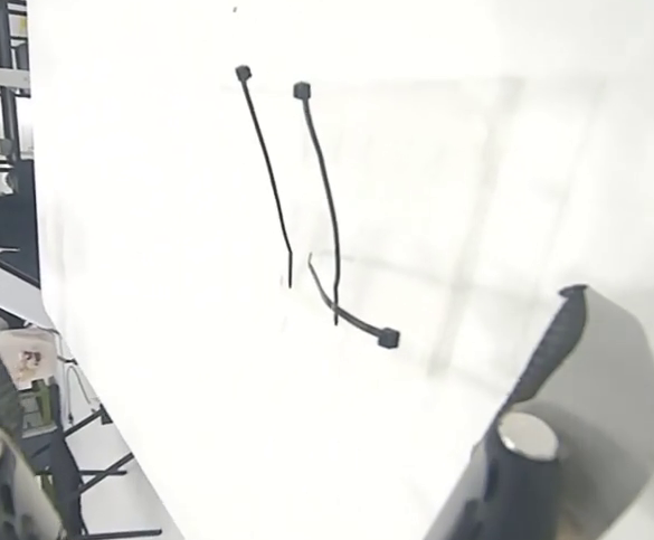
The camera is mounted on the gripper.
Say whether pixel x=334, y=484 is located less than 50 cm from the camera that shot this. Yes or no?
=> yes
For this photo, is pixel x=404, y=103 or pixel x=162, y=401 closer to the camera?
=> Looks like pixel x=404, y=103.
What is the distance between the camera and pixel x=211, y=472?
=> The depth is 31.0 cm.
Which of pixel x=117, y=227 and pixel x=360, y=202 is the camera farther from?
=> The more distant is pixel x=117, y=227.
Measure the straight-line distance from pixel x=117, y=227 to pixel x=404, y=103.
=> I get 32.0 cm.
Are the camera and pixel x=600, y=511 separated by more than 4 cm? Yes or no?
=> yes
